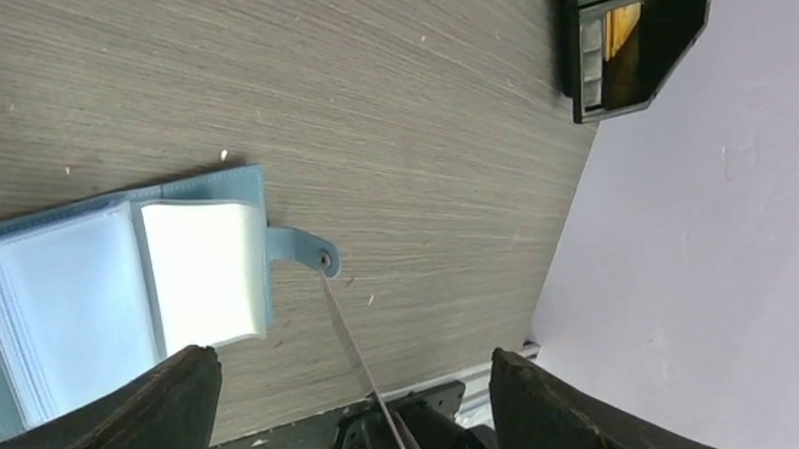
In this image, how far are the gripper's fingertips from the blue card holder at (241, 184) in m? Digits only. 0.177
